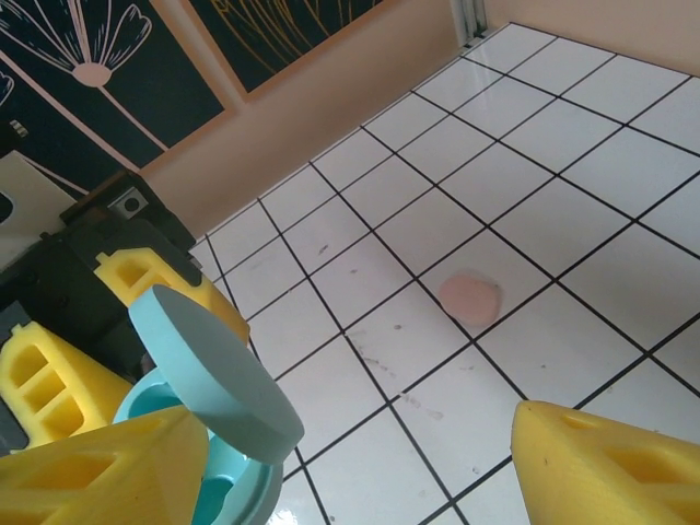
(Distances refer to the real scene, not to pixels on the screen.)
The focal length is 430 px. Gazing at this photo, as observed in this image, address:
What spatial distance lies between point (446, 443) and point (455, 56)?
2.000 feet

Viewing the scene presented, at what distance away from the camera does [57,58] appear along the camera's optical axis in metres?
0.528

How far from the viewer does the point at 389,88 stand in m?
0.757

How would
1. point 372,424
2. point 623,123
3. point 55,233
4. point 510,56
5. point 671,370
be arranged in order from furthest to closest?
point 510,56, point 623,123, point 372,424, point 671,370, point 55,233

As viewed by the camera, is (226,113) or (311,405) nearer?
(311,405)

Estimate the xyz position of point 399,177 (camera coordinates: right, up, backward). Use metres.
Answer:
(0.068, 0.121, -0.586)

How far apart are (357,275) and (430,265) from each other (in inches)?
3.48

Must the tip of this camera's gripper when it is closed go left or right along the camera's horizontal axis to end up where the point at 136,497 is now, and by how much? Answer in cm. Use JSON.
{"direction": "left", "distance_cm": 3.5}

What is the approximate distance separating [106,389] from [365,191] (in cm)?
48.7

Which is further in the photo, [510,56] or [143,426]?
[510,56]

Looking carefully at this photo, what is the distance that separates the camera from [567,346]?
1.241ft

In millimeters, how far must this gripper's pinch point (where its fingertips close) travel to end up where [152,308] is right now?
53

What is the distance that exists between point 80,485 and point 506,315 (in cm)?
39.6

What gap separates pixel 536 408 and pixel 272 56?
2.218ft

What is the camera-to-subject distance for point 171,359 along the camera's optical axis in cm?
8.8

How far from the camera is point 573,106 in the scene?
1.770 ft

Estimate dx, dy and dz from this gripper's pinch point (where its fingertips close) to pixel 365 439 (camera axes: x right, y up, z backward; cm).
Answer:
(1.3, -12.5, -30.7)

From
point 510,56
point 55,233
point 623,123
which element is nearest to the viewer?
point 55,233

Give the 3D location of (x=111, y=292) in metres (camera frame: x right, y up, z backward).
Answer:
(-0.099, -0.011, -0.178)

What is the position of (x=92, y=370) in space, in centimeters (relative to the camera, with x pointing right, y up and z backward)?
(-8.8, -3.5, -14.6)

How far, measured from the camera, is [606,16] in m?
0.548

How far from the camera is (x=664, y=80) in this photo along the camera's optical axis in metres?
0.507

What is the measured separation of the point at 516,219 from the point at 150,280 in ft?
1.368

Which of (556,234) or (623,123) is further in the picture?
(623,123)

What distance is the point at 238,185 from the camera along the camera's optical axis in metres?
0.728

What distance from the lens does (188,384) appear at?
86 mm

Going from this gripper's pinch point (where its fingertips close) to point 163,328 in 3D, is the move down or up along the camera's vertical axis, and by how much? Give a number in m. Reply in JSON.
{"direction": "up", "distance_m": 0.021}
